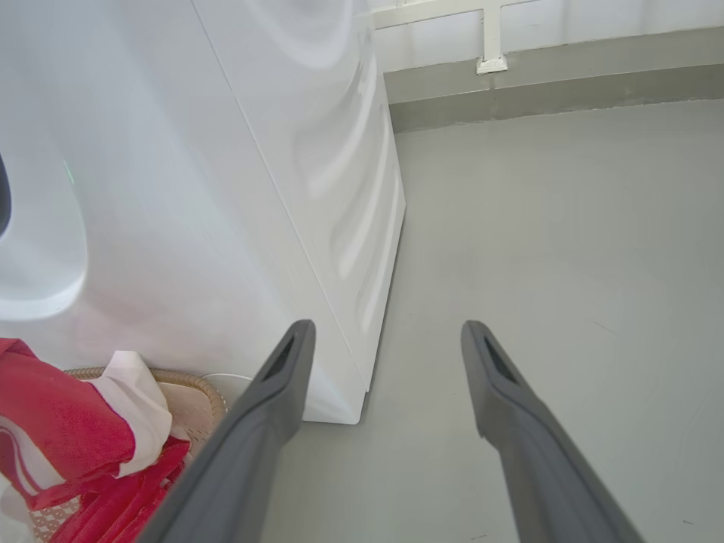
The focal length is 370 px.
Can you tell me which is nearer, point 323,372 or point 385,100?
point 323,372

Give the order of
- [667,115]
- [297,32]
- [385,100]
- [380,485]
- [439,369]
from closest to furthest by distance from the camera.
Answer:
[297,32]
[380,485]
[439,369]
[385,100]
[667,115]

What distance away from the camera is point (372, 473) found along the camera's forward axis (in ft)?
1.34

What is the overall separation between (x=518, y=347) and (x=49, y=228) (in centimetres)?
50.9

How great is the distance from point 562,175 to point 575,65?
1.255 ft

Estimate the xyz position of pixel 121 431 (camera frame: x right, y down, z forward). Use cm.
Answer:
(-20.1, 13.4, 30.3)

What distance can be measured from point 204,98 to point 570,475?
0.725 ft

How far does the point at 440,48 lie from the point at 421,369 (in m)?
0.98

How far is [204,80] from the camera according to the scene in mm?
200

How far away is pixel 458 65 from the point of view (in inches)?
42.32

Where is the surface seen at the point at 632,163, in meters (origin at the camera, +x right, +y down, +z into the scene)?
(0.532, -0.214, 0.719)

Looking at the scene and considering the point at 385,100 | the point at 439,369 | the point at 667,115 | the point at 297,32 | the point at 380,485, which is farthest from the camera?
the point at 667,115

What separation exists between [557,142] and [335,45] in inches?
25.38

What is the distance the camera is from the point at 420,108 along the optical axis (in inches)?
38.80

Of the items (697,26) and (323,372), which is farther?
(697,26)

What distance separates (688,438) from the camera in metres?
0.35

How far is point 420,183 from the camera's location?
0.82 metres

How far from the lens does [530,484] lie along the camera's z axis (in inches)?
2.38

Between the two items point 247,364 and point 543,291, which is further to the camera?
point 543,291

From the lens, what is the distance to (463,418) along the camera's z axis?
430mm

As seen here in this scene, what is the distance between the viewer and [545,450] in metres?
0.06

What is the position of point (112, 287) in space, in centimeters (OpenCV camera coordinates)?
(-19.7, 1.3, 29.7)

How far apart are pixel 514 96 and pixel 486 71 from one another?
13.3 centimetres
